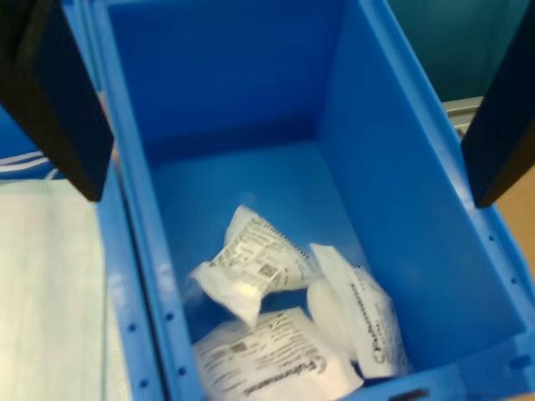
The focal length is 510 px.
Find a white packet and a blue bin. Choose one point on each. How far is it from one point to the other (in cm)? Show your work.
White packet: pixel (366, 305), depth ≈ 26.1 cm
Blue bin: pixel (296, 110), depth ≈ 36.5 cm
Gap in the image plane ≈ 12.0 cm
Depth gap = 36.5 − 26.1 = 10.4 cm
Total distance = √(gap in the image plane² + depth gap²) = √(12.0² + 10.4²) = 15.9 cm
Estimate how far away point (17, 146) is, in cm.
32.2
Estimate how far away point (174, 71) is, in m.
0.301
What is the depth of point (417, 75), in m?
0.262
